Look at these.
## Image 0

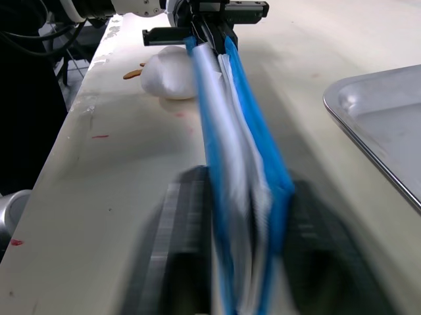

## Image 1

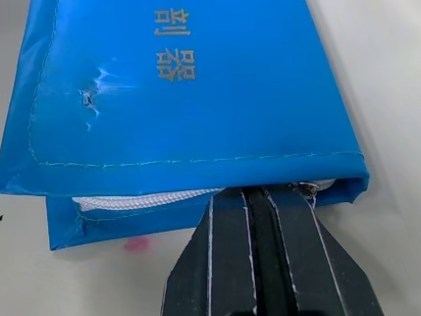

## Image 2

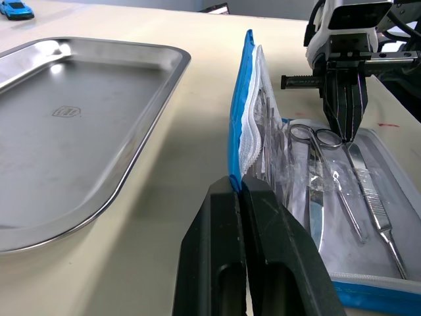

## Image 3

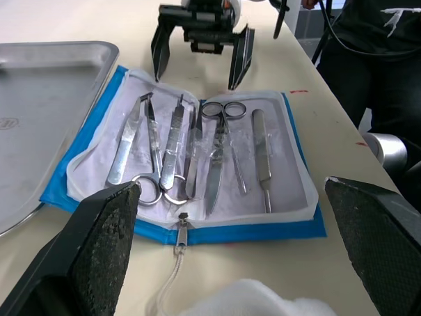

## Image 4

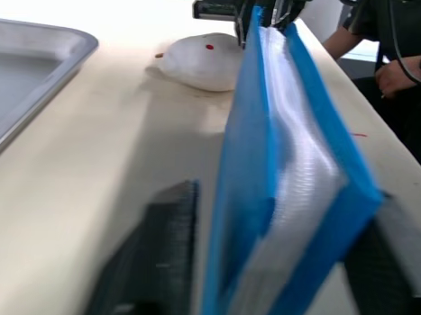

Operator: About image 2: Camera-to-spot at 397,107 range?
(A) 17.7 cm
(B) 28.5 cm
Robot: B
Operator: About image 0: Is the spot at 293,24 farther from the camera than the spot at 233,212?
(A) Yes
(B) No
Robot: A
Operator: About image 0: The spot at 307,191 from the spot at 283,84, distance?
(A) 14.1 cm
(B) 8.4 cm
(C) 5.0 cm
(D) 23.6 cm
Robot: D
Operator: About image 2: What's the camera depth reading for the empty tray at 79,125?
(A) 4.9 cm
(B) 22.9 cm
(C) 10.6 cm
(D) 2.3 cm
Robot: B
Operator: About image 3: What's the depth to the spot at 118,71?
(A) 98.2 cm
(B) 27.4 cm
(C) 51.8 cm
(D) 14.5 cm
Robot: B
